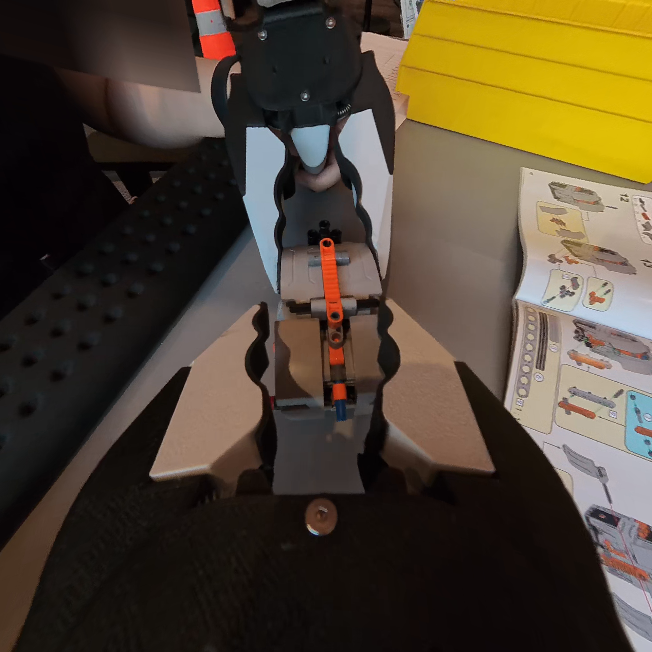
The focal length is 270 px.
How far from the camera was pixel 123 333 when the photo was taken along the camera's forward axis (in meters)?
0.181

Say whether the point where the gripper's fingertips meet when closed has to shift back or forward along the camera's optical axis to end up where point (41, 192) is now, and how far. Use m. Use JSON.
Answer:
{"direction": "forward", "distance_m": 0.068}

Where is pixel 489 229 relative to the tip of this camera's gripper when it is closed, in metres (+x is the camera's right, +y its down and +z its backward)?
(0.154, -0.076, -0.101)

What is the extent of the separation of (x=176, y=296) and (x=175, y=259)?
30mm

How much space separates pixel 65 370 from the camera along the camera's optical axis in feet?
0.551

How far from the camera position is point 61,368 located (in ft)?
0.553

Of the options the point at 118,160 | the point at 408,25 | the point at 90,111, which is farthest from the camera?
the point at 408,25

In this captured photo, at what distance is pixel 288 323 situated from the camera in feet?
0.474

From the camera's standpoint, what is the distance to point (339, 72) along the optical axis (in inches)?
6.32

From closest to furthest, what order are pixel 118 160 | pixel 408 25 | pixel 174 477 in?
pixel 174 477 → pixel 118 160 → pixel 408 25

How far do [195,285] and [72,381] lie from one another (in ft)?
0.312

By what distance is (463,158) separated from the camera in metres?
0.303

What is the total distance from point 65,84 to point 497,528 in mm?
463

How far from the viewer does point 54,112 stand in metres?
0.227

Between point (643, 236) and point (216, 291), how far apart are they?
0.380m

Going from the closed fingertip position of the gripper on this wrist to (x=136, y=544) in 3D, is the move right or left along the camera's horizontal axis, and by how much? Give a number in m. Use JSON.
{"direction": "left", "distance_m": 0.033}

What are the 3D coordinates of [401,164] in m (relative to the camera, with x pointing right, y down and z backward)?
(0.082, -0.176, -0.298)

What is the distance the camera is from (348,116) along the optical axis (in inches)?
6.89

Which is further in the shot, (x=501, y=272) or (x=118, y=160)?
(x=118, y=160)

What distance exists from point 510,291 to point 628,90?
0.675 feet

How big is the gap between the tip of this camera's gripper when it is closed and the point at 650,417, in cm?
21.7

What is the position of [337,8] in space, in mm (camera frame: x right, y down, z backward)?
(6, -183, -158)

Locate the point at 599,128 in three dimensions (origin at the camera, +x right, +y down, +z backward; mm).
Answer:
(263, -190, -264)

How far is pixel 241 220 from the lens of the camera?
243 millimetres

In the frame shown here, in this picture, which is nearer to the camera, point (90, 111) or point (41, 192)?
point (41, 192)

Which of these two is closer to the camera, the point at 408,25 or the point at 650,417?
the point at 650,417
